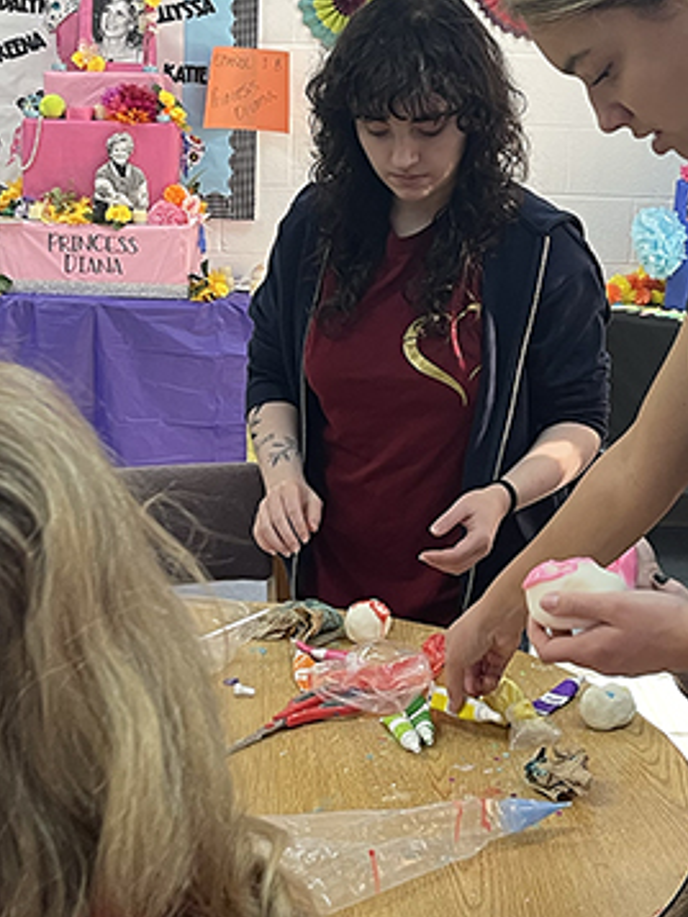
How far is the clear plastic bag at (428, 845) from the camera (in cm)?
141.2
